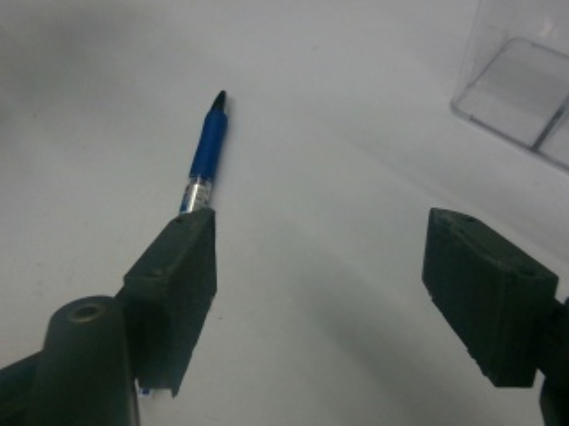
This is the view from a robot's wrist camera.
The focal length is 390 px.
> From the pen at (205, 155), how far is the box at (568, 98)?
170 mm
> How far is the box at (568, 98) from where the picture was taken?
173 mm
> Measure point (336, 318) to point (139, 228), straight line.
104 mm
